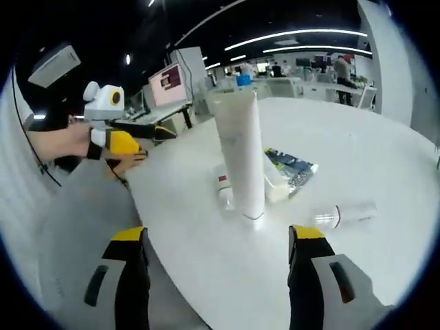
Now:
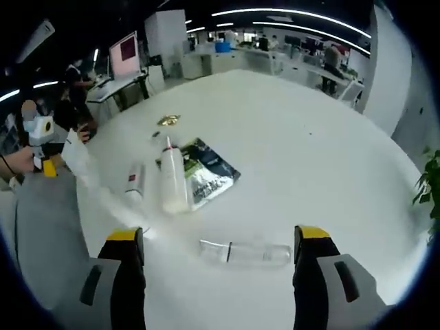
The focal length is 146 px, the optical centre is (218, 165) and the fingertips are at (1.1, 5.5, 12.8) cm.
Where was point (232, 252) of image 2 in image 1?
[341, 210]
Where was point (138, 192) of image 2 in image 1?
[233, 189]
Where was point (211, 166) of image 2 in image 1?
[291, 164]
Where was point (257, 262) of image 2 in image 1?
[360, 215]
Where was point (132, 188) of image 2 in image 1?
[225, 185]
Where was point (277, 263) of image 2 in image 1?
[372, 212]
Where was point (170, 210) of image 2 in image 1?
[272, 200]
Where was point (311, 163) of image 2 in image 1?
[358, 155]
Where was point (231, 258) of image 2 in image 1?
[341, 216]
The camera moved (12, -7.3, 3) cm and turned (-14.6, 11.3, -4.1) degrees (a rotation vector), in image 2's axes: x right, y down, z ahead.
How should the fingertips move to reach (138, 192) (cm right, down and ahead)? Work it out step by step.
Match in image 1: (233, 189)
Lens distortion: too large to triangulate
Depth ~ 23.3 cm
Right of the camera ~ -14.4 cm
Down from the camera ~ 5.0 cm
Offset = (right, down, depth) - fingertips = (-14.4, 5.0, 23.3) - (1.1, 5.5, 12.8) = (-15.5, -0.5, 10.5) cm
Between the fingers? no
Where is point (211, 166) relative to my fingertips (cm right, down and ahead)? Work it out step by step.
Match in image 1: (291, 164)
Lens distortion: too large to triangulate
Depth ~ 28.6 cm
Right of the camera = (x - centre x) * depth / focal length = (211 - 218) * 28.6 / 146 = -1.4 cm
Down from the camera = (y - centre y) * depth / focal length = (166 - 165) * 28.6 / 146 = 0.2 cm
Offset = (right, down, depth) - fingertips = (-1.4, 0.2, 28.6) - (1.1, 5.5, 12.8) = (-2.5, -5.3, 15.8) cm
Between the fingers? no
